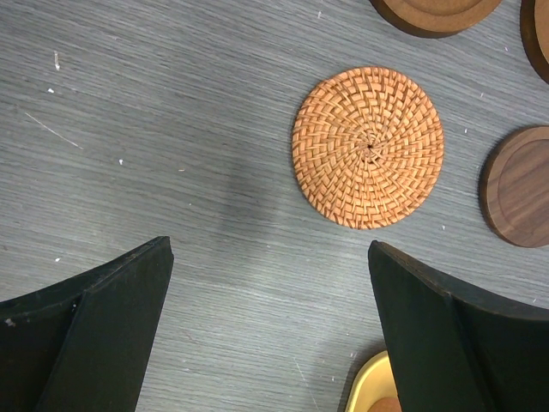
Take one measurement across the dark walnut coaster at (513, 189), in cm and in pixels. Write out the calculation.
True size ≈ 8.0 cm
Opposite edges: (514, 134), (514, 244)
Apparent size = 244 - 134 = 110 px
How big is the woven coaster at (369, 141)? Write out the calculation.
True size ≈ 10.5 cm
Opposite edges: (368, 67), (368, 227)
Apparent size = 227 - 67 = 160 px
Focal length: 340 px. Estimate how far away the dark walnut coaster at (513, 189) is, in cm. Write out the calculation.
Depth = focal length · true size / apparent size = 340 · 8.0 / 110 = 24.7 cm
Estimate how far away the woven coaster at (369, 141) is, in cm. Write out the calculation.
Depth = focal length · true size / apparent size = 340 · 10.5 / 160 = 22.3 cm
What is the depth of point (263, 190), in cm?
22.1
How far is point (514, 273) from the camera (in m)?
0.26
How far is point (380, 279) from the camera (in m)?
0.13
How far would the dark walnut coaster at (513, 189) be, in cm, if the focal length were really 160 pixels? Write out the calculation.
Depth = focal length · true size / apparent size = 160 · 8.0 / 110 = 11.6 cm
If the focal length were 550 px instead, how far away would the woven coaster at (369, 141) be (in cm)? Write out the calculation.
Depth = focal length · true size / apparent size = 550 · 10.5 / 160 = 36.1 cm
